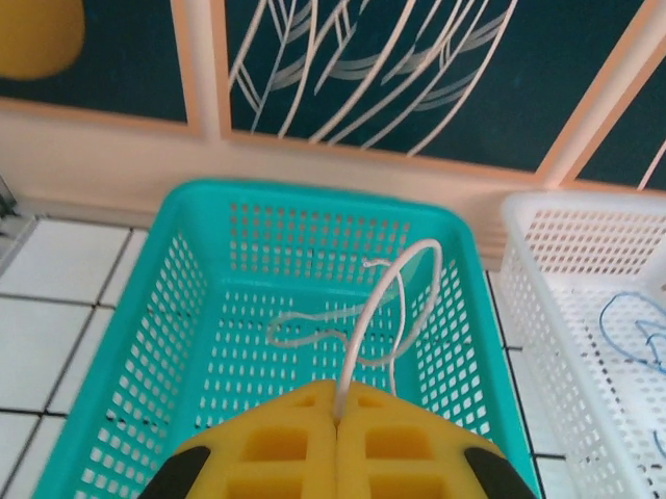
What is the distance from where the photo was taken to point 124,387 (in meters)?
0.264

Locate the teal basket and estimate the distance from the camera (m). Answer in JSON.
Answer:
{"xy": [156, 343], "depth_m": 0.296}

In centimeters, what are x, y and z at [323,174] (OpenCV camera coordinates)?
(-0.8, -8.1, 43.1)

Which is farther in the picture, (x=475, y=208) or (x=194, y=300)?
(x=475, y=208)

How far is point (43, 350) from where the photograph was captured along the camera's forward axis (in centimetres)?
34.9

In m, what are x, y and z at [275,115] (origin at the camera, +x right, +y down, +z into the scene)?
(-0.052, -0.127, 0.384)

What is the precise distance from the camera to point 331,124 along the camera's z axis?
38.8 centimetres

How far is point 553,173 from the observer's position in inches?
16.40

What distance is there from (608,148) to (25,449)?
21.91 inches

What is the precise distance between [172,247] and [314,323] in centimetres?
14.9

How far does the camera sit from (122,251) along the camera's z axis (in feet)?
1.399

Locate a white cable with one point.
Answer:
(364, 312)

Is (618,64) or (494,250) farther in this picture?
(494,250)

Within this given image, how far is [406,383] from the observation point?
0.364m

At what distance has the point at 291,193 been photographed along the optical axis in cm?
36.0

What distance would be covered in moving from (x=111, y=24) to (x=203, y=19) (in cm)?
7.6

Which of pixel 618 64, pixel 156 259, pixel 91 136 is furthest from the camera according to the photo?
pixel 91 136

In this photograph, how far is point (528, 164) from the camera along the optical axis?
410 millimetres

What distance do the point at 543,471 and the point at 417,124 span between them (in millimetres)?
318
